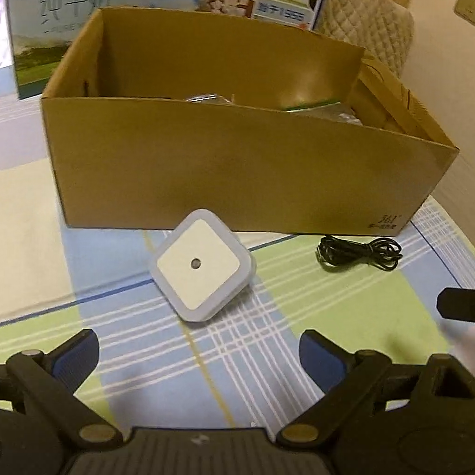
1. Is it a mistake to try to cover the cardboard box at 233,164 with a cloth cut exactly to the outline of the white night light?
yes
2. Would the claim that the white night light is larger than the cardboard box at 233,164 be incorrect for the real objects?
yes
